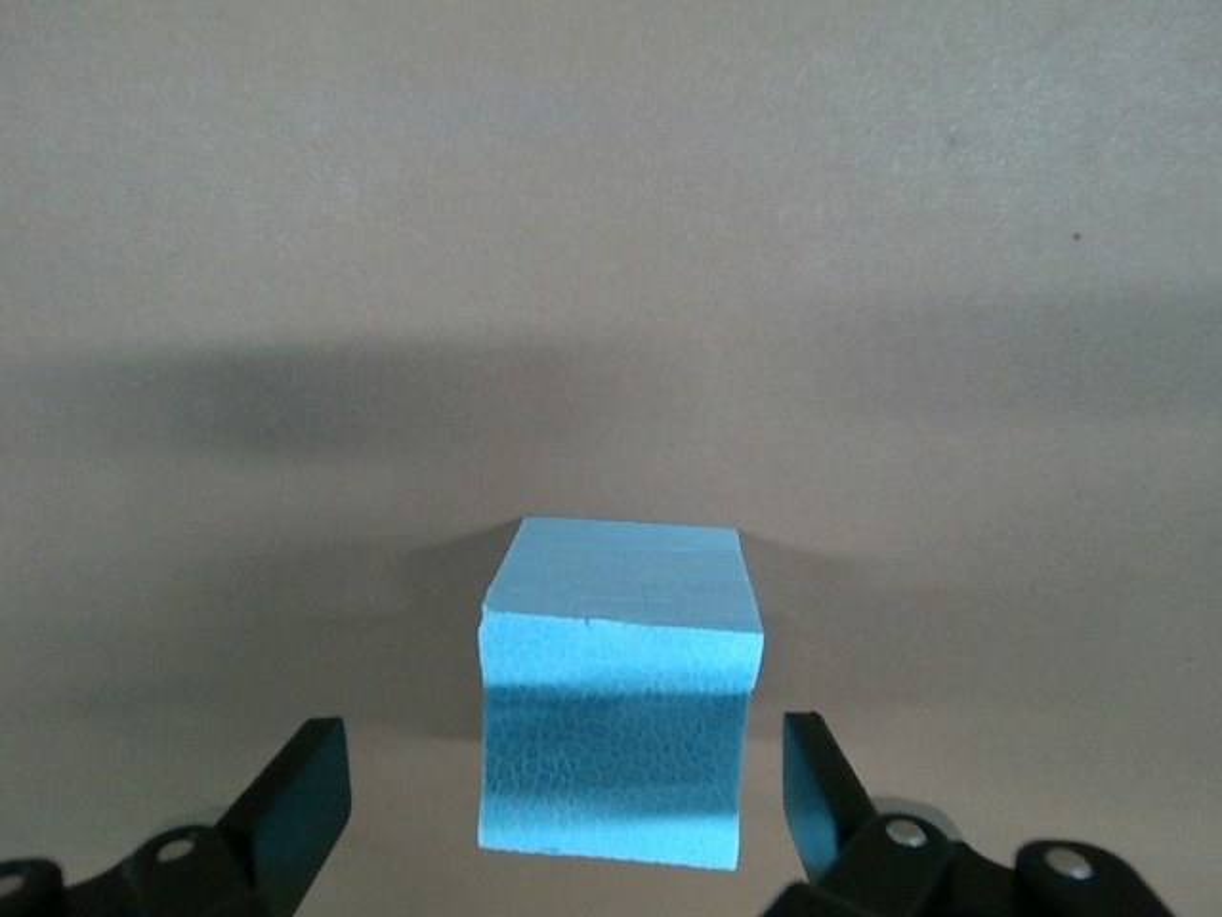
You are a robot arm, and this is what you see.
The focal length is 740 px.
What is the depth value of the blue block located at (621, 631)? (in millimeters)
143 millimeters.
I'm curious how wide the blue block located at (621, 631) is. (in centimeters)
5.3 centimeters.
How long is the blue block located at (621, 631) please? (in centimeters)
7.9 centimeters.
